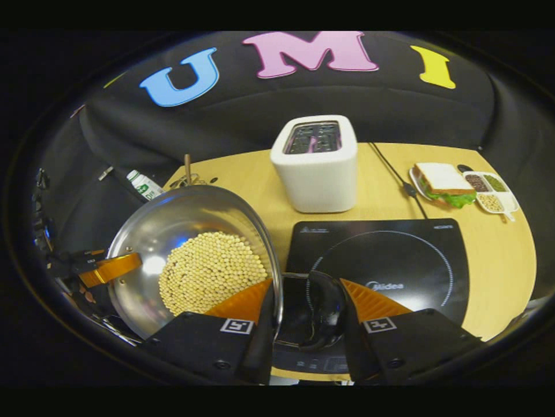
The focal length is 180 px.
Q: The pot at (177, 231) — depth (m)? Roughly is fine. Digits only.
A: 0.22
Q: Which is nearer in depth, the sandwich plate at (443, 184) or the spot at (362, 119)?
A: sandwich plate at (443, 184)
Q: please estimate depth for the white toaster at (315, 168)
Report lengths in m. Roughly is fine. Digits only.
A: 0.23
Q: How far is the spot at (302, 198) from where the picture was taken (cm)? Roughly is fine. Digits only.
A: 30
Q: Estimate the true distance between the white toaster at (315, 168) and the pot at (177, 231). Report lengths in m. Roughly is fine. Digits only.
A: 0.22
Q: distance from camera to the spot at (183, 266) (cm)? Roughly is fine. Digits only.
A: 20
